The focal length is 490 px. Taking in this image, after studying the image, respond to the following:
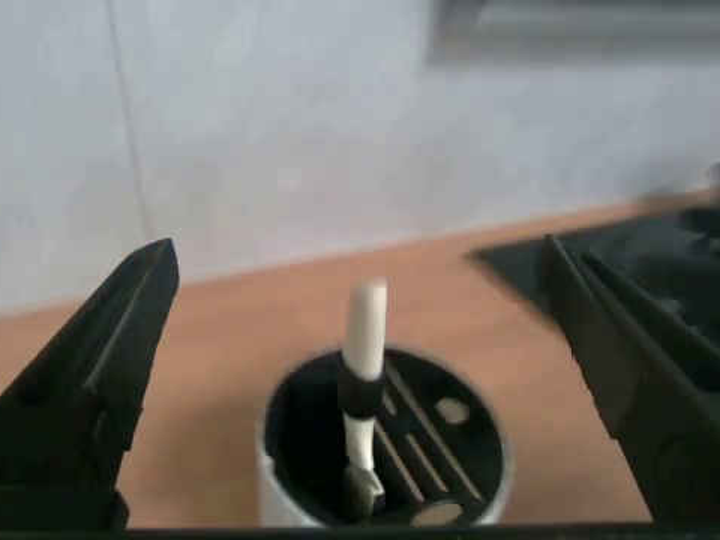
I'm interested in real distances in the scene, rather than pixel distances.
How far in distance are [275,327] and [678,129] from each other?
943 mm

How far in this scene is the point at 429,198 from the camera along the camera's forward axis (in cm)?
91.5

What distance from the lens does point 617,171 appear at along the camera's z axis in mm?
990

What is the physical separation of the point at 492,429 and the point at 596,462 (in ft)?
1.075

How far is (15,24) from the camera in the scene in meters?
0.489

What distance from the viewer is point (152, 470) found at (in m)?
0.448

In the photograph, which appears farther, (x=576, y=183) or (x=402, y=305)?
(x=576, y=183)

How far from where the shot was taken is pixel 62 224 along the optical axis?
2.026ft

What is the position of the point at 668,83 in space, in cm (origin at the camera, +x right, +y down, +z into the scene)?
(58.8, -35.8, 97.8)

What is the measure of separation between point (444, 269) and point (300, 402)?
0.595m

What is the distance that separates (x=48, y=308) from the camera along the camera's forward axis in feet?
2.051

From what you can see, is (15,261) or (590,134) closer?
(15,261)

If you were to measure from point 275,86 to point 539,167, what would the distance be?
21.62 inches

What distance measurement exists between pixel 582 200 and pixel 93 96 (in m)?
0.905

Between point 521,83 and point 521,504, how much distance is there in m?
0.640

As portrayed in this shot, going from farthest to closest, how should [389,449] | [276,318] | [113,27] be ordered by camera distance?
[276,318], [113,27], [389,449]

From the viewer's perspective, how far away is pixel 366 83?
726 mm

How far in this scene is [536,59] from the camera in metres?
0.820

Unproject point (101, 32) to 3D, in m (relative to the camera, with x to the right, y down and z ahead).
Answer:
(-0.291, -0.268, 0.530)

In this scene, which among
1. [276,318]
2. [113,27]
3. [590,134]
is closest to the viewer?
[113,27]

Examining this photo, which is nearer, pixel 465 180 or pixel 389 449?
pixel 389 449

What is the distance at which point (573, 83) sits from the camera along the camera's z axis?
0.845 m

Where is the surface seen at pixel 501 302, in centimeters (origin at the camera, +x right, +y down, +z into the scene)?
(22.2, 5.1, 78.8)
